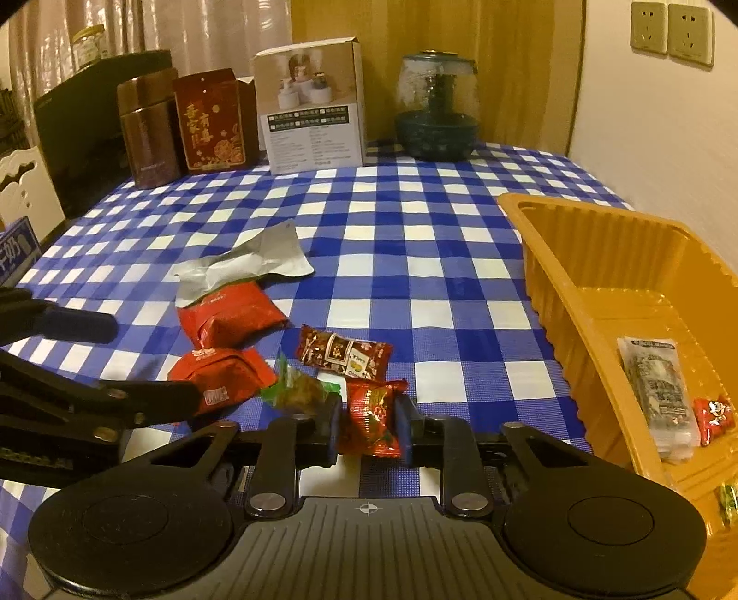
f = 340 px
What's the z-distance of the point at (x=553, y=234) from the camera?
~222mm
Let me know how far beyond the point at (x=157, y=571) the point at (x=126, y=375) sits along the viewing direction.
~158mm
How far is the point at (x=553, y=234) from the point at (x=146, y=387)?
~263mm
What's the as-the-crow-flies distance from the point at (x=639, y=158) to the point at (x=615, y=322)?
~338mm
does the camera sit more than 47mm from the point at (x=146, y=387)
yep
